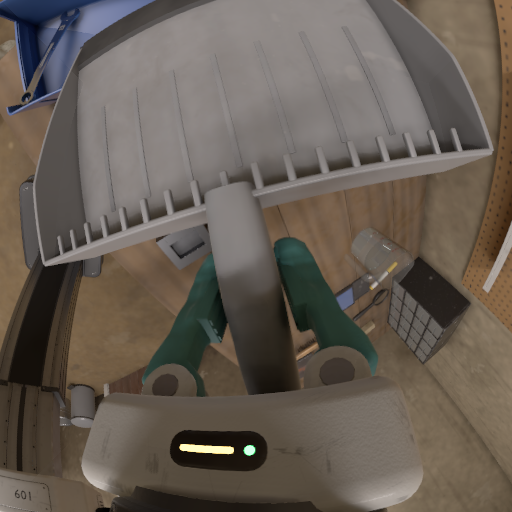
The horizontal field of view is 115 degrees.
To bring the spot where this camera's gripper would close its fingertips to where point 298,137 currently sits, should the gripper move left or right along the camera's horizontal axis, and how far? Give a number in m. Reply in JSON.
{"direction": "right", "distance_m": 0.023}

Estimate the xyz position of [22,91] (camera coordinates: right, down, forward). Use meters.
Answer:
(-0.351, -0.248, 0.209)

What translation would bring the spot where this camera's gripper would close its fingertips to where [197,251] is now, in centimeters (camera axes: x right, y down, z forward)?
(-11.2, -1.2, 35.8)

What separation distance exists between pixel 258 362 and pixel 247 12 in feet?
0.695

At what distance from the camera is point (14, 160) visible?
765mm

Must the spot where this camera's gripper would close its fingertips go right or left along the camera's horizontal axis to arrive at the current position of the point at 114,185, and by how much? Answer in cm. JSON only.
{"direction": "left", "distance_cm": 9.6}

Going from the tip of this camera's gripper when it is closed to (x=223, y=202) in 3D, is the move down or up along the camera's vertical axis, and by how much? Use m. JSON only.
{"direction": "up", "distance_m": 0.023}

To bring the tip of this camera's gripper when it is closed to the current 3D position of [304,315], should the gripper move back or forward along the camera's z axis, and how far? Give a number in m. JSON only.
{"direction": "back", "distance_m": 0.036}

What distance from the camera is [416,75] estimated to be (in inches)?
4.13

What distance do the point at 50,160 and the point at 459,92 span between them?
242mm

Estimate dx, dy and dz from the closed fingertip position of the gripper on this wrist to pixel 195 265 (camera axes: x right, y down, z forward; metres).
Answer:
(-0.127, 0.016, 0.401)

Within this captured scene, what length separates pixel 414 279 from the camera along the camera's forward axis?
84.5 centimetres

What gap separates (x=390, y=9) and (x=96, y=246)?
22.0cm

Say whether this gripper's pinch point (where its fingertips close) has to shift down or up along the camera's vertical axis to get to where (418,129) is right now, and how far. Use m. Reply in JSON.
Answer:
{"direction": "up", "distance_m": 0.078}

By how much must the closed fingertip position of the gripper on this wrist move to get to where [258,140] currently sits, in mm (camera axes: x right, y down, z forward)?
(1, -68, 9)

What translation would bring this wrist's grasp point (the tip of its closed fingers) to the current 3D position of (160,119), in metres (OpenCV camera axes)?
(-0.061, -0.091, 0.016)

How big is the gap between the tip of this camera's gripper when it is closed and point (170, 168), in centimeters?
7.9

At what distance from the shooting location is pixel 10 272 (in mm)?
1028

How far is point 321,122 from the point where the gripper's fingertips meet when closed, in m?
0.086

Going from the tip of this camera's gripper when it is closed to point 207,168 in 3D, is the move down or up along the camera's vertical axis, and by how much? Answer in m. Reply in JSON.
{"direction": "up", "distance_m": 0.054}
